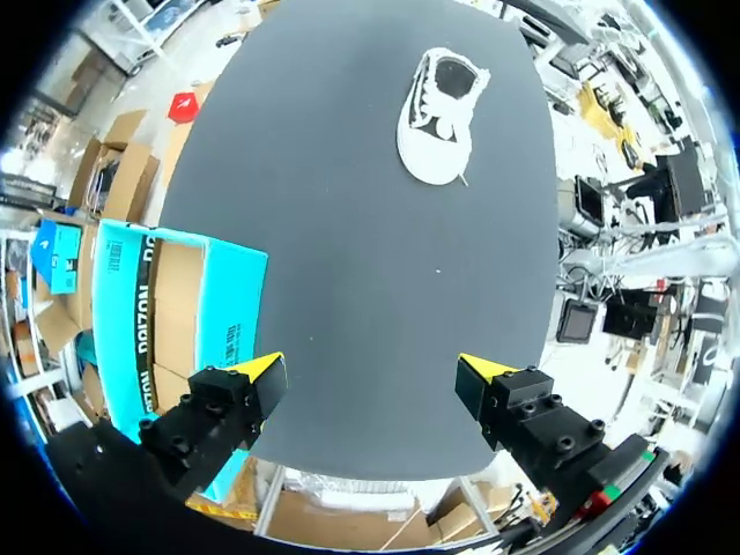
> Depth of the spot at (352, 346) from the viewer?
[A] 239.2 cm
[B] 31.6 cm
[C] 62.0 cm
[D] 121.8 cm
[B]
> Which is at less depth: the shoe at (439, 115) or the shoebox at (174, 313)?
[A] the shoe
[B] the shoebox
[A]
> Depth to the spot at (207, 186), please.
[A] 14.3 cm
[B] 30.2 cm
[B]
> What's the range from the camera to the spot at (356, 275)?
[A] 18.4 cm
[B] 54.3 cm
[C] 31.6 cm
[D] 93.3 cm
[C]
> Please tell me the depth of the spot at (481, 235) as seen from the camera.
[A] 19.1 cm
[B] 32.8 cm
[B]
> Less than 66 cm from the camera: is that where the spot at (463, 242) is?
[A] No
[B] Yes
[B]
